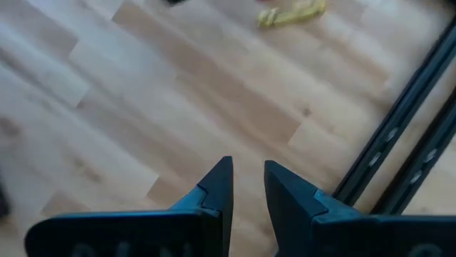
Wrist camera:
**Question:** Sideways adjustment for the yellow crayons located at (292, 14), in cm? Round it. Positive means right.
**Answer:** 7

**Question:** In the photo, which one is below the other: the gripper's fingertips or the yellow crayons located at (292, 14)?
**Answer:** the gripper's fingertips

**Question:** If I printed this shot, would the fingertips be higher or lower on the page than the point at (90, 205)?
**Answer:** higher

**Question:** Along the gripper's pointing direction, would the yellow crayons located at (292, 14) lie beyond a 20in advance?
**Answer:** no

